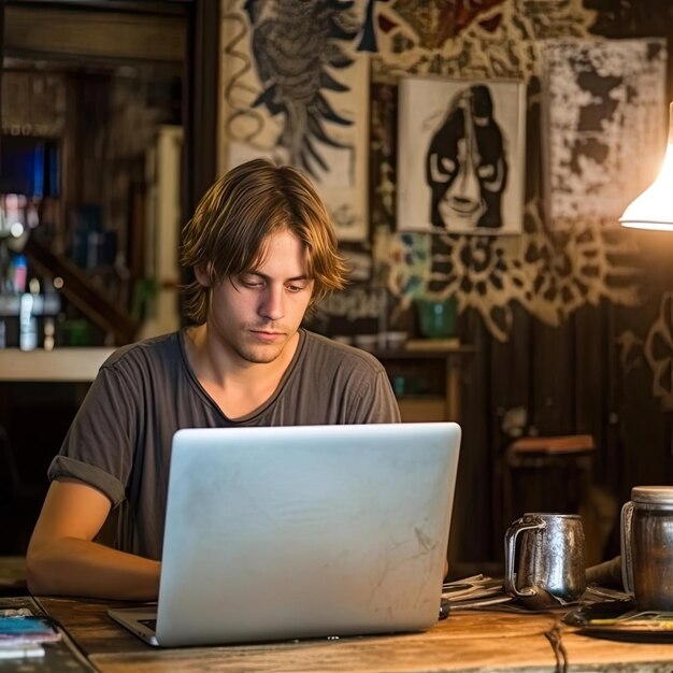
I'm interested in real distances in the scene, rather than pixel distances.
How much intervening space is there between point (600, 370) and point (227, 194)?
2.83 m

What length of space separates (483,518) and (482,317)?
753mm

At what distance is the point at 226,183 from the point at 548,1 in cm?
280

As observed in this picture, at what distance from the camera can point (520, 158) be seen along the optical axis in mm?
4957

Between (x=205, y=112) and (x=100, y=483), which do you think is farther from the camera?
(x=205, y=112)

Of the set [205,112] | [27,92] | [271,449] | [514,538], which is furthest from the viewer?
[27,92]

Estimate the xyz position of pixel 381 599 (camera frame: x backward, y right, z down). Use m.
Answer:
(-1.78, 0.06, 0.35)

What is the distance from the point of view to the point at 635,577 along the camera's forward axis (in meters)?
1.99

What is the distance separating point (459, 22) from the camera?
4891 millimetres

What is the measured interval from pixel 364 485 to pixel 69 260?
621 centimetres

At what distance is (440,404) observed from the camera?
16.2ft

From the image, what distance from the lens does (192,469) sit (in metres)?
1.63

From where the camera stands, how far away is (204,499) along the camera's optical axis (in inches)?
64.9

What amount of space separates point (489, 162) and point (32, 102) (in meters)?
3.74

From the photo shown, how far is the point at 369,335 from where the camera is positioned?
487 centimetres

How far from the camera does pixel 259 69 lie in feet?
15.4

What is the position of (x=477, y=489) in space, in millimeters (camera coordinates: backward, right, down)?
(-4961, 526, 570)

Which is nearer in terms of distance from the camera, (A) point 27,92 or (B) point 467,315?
(B) point 467,315

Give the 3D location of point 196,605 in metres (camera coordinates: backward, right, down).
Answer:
(-1.70, -0.18, 0.34)

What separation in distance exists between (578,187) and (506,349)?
663 millimetres

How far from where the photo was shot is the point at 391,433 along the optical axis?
1707 mm

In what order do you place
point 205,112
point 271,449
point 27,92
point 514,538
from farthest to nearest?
point 27,92 → point 205,112 → point 514,538 → point 271,449

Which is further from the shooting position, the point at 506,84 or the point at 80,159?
the point at 80,159
